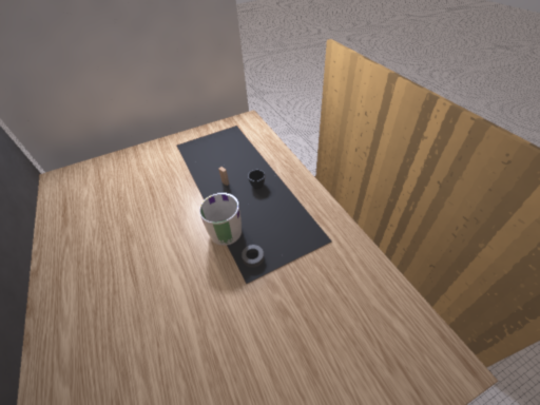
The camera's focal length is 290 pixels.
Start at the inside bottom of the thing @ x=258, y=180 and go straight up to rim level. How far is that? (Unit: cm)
3.9
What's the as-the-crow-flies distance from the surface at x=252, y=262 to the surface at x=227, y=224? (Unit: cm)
10.7
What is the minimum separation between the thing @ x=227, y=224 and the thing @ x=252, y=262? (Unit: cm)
4.2
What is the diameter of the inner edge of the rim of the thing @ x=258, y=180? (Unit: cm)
4.8
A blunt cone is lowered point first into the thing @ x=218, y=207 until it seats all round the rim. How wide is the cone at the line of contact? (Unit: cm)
9.1
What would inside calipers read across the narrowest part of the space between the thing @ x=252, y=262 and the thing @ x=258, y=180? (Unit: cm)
20.5
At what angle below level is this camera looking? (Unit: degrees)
47
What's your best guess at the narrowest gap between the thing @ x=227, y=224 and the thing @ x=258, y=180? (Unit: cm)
11.9
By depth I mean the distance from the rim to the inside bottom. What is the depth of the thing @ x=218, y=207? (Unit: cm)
9.2
